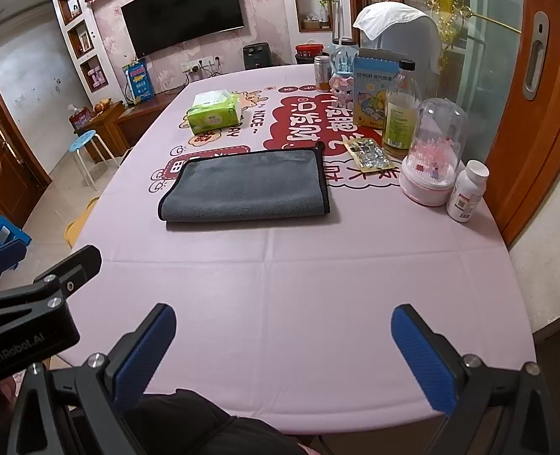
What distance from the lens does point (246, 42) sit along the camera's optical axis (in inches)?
72.87

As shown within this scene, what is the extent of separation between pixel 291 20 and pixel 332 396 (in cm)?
235.7

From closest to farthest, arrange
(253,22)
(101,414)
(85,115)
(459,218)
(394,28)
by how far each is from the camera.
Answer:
(101,414), (459,218), (394,28), (253,22), (85,115)

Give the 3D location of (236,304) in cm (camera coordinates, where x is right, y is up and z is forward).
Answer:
(-5.9, -10.5, 33.6)

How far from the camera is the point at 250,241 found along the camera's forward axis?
0.399 m

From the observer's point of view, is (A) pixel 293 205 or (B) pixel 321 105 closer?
(A) pixel 293 205

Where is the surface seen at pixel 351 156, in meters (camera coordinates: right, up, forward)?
(0.146, 0.146, 0.500)

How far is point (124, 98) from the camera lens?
215.1 cm

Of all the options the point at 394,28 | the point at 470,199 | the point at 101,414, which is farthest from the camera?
the point at 394,28

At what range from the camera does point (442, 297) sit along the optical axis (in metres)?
0.295

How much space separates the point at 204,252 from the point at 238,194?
0.391 feet

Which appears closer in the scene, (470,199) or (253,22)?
(470,199)

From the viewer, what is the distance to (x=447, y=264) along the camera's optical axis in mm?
323

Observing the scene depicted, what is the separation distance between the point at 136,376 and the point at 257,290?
280mm

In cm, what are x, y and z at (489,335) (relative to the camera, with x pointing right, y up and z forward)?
(29.1, -15.0, 24.3)

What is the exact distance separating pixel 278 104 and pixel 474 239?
2.040 ft

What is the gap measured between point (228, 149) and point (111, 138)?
229.3 cm

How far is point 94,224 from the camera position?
1.616 ft

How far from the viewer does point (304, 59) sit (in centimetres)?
164.6

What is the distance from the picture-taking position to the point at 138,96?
6.961 feet

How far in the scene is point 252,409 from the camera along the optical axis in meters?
0.245

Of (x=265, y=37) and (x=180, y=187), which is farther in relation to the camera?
(x=265, y=37)

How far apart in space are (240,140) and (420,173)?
0.412 m
